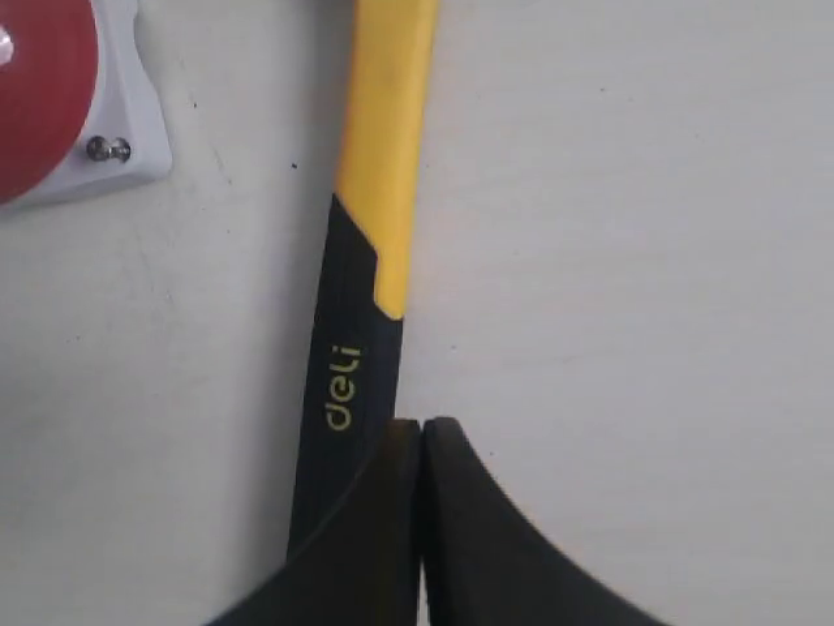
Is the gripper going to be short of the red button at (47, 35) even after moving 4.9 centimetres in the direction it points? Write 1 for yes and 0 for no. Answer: 1
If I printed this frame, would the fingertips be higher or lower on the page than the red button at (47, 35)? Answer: lower
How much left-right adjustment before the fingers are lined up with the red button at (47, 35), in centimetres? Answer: left 10.3
